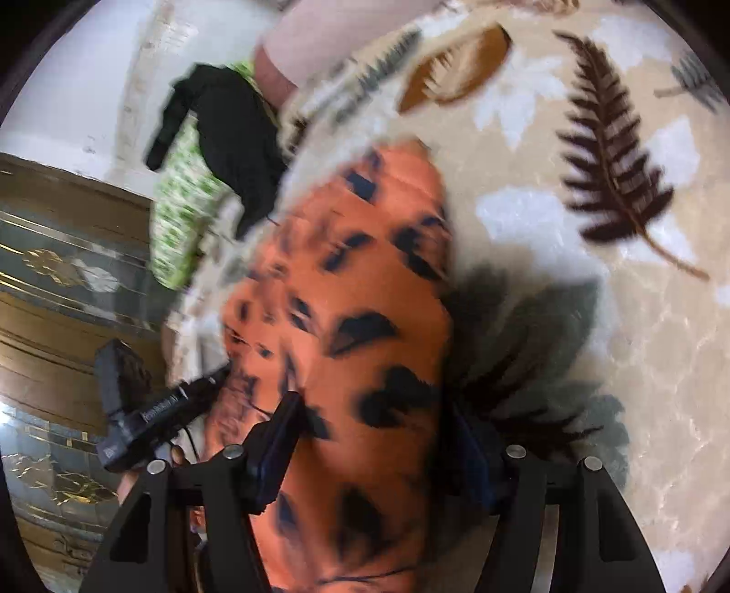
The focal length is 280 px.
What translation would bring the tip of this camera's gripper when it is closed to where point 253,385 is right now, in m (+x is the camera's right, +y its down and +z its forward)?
(-0.071, 0.003, 0.026)

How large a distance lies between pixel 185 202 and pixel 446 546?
602mm

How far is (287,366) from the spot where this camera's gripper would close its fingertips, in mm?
44

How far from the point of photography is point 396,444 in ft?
0.30

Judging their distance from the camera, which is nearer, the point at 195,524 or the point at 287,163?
the point at 195,524

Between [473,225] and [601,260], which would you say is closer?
[601,260]

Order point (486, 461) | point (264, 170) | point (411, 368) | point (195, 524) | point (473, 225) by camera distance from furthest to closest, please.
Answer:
point (264, 170)
point (195, 524)
point (473, 225)
point (411, 368)
point (486, 461)

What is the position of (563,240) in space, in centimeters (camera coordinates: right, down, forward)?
(8.9, -3.7, 10.3)

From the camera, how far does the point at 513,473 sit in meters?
0.06

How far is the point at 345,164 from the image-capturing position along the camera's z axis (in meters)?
0.25

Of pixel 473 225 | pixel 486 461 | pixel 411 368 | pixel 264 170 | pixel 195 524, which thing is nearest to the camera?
pixel 486 461

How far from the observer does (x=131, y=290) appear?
2.801ft

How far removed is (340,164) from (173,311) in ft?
2.03

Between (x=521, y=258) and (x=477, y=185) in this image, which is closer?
(x=521, y=258)

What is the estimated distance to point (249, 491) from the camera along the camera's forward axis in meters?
0.06

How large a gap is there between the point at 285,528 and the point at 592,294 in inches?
6.39

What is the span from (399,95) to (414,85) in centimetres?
2.0

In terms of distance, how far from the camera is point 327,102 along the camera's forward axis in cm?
30.3

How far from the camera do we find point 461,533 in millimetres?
99

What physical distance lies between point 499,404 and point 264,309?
0.459 ft

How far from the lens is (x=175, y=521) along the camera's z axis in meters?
0.05

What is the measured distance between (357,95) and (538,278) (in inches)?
12.94

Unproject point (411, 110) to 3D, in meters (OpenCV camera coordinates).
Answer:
(0.038, -0.190, 0.201)

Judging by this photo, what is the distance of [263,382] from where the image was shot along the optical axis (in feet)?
0.48

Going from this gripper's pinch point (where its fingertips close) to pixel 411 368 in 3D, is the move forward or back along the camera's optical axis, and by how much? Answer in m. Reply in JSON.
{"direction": "back", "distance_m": 0.030}

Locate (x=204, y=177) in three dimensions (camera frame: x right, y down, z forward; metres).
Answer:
(-0.288, -0.248, 0.380)

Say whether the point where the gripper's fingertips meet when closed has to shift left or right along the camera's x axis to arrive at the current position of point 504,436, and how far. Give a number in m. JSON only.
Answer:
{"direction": "right", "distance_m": 0.057}
